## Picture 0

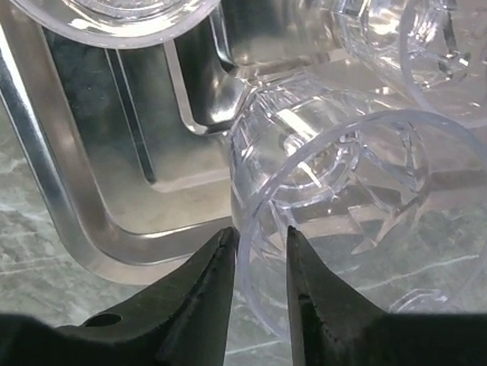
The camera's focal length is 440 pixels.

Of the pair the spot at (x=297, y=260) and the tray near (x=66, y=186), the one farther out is the tray near (x=66, y=186).
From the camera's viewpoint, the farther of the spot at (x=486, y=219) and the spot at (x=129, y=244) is the spot at (x=486, y=219).
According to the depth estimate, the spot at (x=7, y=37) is 0.170 metres from the camera.
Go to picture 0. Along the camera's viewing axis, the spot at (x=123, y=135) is 0.194 metres out.
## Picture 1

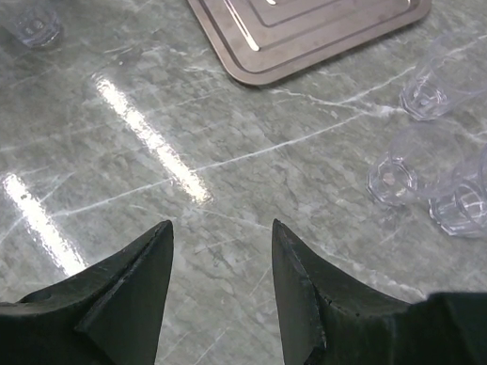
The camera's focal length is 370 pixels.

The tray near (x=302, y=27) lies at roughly 0.414 metres from the camera.
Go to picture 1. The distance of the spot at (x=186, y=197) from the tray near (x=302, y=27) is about 0.230 metres.
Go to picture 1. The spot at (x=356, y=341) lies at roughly 0.047 metres from the camera.
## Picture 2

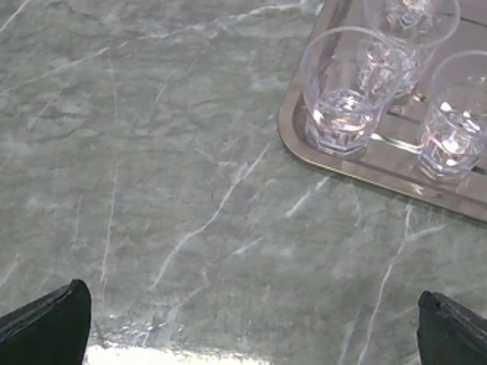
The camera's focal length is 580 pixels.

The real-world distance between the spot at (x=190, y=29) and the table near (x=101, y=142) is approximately 0.118 metres.
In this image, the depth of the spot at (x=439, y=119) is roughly 0.417 metres.
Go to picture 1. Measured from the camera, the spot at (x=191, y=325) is 0.323 metres away.
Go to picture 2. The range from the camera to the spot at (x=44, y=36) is 0.471 metres.
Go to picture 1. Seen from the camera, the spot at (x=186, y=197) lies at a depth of 0.354 metres.
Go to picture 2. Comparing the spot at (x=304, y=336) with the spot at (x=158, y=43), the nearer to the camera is the spot at (x=304, y=336).
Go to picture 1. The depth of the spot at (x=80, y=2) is 0.407 metres.
